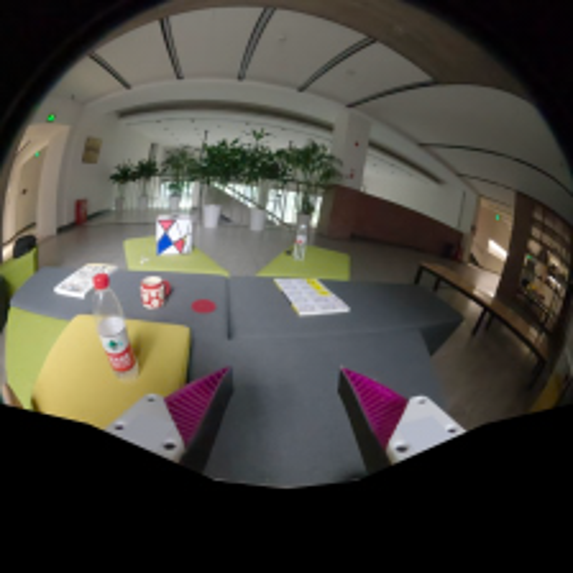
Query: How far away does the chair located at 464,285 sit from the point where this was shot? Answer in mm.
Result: 1842mm from the camera.
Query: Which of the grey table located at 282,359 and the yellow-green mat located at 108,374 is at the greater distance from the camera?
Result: The grey table, by depth.
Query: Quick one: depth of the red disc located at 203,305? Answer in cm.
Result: I'd estimate 75.8cm.
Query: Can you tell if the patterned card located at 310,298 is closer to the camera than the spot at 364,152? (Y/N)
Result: Y
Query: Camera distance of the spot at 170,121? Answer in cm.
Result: Its depth is about 485.1cm.
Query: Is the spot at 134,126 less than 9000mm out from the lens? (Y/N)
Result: Y
